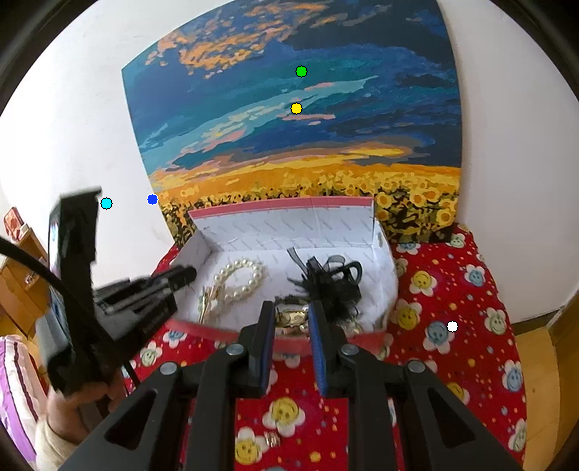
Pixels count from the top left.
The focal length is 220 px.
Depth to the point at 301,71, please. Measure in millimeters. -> Somewhere near 195 millimetres.
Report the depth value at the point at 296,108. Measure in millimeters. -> Roughly 225 millimetres.
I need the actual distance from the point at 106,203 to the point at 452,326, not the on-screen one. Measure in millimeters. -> approx 782 millimetres
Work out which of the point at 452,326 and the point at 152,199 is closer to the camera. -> The point at 452,326 is closest.
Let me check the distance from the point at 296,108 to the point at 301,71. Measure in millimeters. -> Best guess: 49 millimetres.
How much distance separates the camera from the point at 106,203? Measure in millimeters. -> 457 millimetres, roughly.
